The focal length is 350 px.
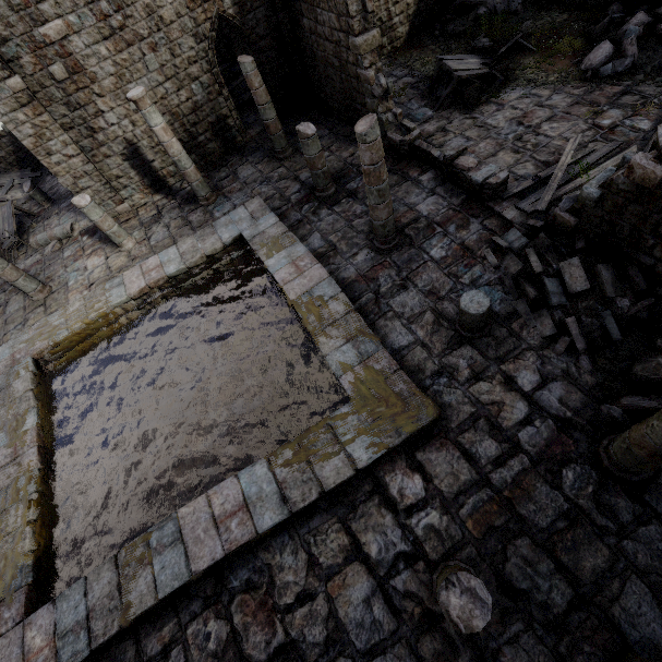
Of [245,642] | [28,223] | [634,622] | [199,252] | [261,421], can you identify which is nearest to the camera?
[634,622]

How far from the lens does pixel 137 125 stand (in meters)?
13.1

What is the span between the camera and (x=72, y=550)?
25.9 ft

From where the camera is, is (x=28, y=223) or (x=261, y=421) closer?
(x=261, y=421)

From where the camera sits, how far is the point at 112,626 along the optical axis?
244 inches

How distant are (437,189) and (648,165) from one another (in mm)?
5483

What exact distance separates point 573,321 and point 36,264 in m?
18.5

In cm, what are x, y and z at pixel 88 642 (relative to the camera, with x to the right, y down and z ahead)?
(-422, 544, 622)

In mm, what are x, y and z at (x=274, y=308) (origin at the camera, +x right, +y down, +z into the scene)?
(-1609, -659, 9956)

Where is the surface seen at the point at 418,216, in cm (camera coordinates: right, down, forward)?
(251, -328, 992)

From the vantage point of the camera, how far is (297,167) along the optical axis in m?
13.0

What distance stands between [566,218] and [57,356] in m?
14.6

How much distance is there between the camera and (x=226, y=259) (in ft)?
38.5

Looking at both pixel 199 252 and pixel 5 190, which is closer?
pixel 199 252

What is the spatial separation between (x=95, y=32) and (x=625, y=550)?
60.3 feet

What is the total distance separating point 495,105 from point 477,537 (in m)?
13.1

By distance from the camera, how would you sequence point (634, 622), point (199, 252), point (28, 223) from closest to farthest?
point (634, 622) → point (199, 252) → point (28, 223)

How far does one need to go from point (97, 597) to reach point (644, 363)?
34.9 feet

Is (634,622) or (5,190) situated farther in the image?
(5,190)

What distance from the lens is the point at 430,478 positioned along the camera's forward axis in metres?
6.40

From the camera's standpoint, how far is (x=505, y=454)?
20.7ft

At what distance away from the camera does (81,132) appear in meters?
12.5

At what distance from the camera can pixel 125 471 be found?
8.53m
